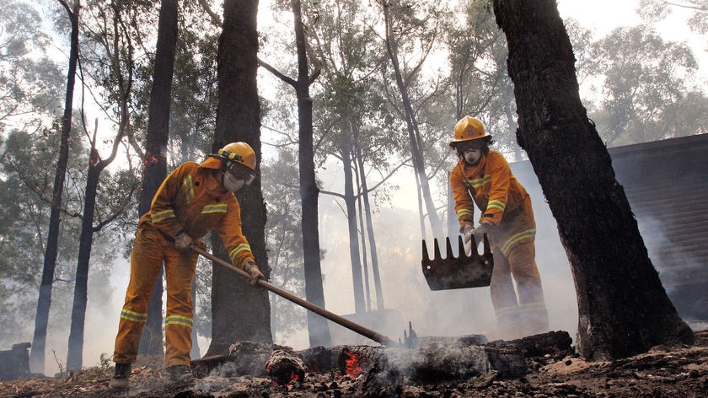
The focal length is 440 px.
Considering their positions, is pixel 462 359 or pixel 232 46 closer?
pixel 462 359

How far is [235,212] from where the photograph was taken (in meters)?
4.45

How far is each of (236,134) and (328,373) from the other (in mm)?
2998

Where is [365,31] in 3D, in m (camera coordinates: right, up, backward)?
(0.53, 7.73, -20.30)

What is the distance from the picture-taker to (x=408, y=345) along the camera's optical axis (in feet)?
10.4

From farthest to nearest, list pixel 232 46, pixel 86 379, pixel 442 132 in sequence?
pixel 442 132, pixel 232 46, pixel 86 379

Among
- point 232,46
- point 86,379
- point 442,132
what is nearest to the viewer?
point 86,379

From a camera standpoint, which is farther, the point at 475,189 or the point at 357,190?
the point at 357,190

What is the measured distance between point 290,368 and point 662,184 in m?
12.3

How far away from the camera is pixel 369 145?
2511 cm

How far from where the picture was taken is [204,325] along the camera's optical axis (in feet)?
84.9

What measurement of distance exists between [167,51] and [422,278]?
35335 mm

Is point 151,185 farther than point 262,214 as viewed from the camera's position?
Yes

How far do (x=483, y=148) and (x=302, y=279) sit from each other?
30565 mm

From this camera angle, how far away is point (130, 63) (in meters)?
10.9

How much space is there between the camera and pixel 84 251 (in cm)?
1146

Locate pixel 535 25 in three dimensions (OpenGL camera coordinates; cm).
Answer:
(140, 134, -339)

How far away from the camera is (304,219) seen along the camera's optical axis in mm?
10648

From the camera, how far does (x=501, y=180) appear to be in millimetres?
4461

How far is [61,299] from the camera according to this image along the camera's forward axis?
35719 mm

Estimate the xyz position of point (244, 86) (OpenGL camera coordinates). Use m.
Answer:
(-1.37, 1.40, -5.47)

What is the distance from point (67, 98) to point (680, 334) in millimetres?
16108

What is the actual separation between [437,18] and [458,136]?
1842 cm
